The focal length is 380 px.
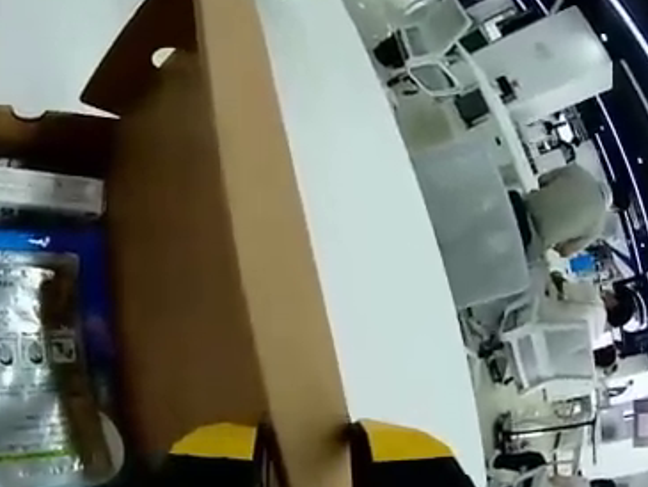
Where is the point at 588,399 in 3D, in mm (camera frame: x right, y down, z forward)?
(2401, 1342, 2544)

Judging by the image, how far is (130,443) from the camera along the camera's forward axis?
0.703ft

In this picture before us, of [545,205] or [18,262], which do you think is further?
[545,205]

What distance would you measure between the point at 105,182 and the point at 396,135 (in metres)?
0.73

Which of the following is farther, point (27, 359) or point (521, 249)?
point (521, 249)

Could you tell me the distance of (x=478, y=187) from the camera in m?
1.03

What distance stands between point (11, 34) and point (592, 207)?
8.532 feet

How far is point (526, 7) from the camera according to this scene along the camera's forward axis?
4327mm

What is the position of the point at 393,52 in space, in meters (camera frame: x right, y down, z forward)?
(0.492, -1.295, 2.308)

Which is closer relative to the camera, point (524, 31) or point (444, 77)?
point (444, 77)

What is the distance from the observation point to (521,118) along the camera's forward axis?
184.57 inches

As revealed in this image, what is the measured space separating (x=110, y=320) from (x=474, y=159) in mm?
1050

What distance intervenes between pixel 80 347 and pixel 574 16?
6256 mm

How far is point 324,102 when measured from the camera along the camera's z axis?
66.8cm

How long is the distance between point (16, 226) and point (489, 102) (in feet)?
10.85

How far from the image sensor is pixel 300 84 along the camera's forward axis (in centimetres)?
62.8

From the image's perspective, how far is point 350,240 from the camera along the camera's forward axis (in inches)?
22.95

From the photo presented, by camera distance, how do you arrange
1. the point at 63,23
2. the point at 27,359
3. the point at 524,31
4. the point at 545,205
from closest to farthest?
the point at 27,359
the point at 63,23
the point at 545,205
the point at 524,31

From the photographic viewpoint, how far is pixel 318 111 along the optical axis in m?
0.64

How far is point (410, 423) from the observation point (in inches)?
21.99

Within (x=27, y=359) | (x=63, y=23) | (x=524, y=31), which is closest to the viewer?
(x=27, y=359)

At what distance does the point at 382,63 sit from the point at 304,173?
2.29m

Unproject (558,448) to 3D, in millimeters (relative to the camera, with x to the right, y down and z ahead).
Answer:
(2087, 1738, 2452)
